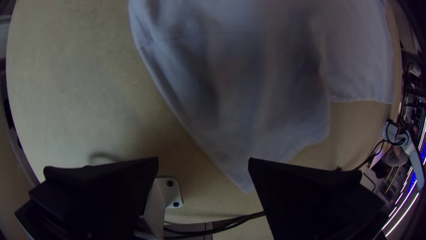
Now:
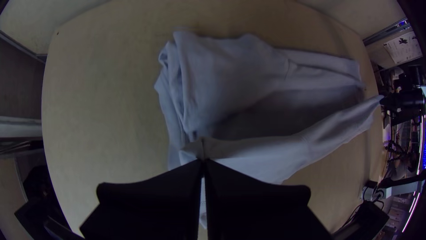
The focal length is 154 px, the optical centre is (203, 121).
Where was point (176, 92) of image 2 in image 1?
out of view
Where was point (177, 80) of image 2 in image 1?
out of view
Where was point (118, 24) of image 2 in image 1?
out of view
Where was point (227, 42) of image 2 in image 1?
out of view
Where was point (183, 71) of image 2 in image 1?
out of view
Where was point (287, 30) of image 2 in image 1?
out of view
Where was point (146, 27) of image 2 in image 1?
out of view
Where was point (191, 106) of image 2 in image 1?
out of view
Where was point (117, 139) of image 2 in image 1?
out of view
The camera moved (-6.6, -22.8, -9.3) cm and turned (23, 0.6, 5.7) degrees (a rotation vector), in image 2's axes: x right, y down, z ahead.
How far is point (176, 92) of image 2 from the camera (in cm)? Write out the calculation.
Same point in image 1: out of view, so can't triangulate
Estimated depth ≈ 20.0 cm
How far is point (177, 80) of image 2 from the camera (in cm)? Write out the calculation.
Same point in image 1: out of view, so can't triangulate
Estimated depth ≈ 19.9 cm
